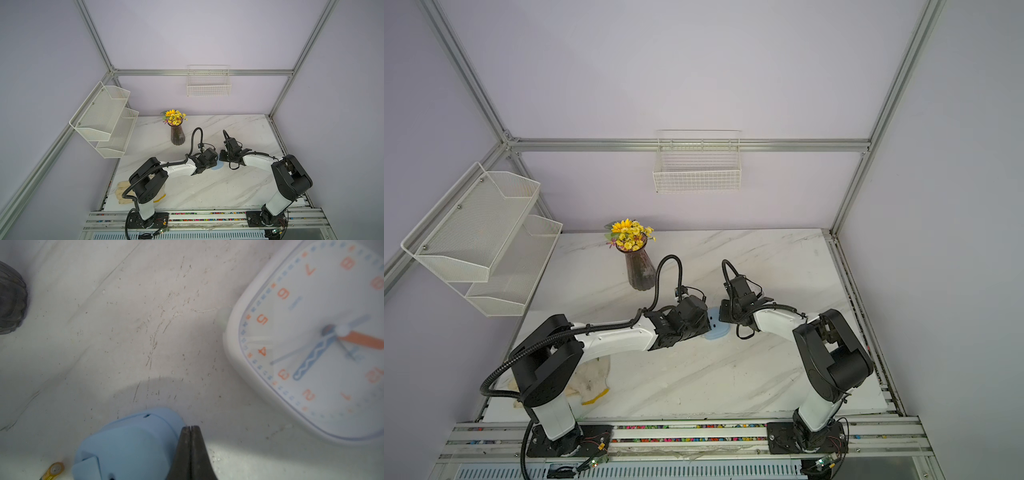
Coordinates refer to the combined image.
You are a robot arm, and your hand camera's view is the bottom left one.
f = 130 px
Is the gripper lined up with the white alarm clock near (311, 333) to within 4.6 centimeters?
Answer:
No
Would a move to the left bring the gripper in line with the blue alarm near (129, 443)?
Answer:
Yes
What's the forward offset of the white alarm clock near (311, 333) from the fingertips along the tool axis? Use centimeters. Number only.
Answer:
0.6
